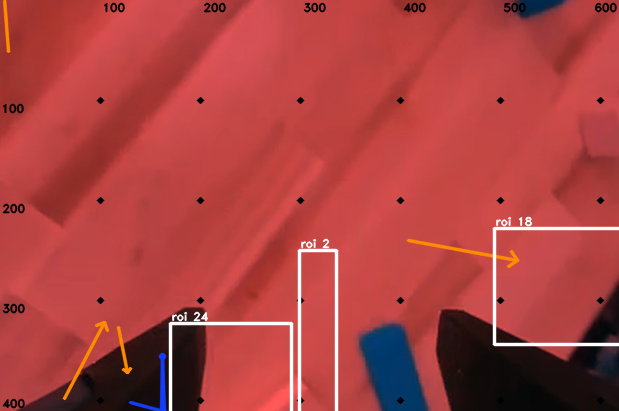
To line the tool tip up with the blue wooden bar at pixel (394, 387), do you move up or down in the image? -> down
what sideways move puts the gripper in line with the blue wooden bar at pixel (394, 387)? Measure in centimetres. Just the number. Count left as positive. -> -5.5
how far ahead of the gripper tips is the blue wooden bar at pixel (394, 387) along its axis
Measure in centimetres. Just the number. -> 17.2
